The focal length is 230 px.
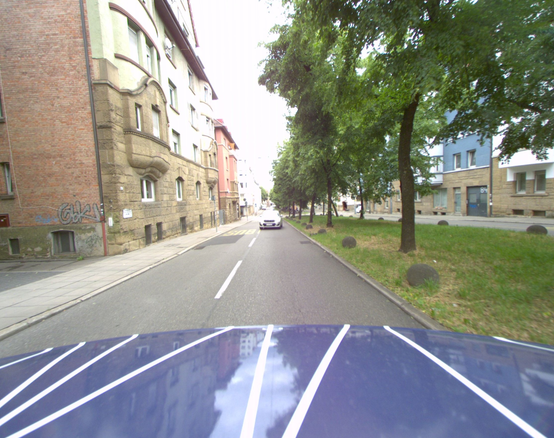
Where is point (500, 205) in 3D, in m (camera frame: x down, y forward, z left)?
(-1.08, 18.73, -18.04)

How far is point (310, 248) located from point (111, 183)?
28.2 ft

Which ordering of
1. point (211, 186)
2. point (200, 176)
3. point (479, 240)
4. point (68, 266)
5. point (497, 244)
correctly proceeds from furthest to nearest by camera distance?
1. point (211, 186)
2. point (200, 176)
3. point (68, 266)
4. point (479, 240)
5. point (497, 244)

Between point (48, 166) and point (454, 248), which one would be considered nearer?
point (454, 248)

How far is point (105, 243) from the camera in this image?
30.3 ft

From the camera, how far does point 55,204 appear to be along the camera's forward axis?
29.8 feet

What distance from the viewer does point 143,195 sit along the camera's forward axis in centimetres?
1161

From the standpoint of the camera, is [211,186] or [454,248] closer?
[454,248]

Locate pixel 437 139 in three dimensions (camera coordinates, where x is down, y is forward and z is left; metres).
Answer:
(-1.55, 4.46, -3.13)

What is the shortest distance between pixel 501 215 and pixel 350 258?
2007 cm

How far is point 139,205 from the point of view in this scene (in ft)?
34.7

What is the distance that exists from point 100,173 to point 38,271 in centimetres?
418

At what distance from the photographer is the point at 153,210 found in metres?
12.0

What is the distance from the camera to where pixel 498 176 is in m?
18.8

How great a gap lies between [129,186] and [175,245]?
3.79 m

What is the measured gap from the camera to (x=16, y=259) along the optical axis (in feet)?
30.3

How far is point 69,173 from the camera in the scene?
8.98 m

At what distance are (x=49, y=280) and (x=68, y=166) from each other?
16.5ft

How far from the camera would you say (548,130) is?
6.43 metres

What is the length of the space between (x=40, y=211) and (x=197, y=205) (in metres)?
10.4

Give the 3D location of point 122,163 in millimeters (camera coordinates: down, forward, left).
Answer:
(-2397, 9537, 6749)

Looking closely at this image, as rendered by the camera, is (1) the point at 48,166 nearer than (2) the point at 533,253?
No

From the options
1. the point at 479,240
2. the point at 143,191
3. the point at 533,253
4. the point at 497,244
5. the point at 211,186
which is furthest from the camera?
the point at 211,186
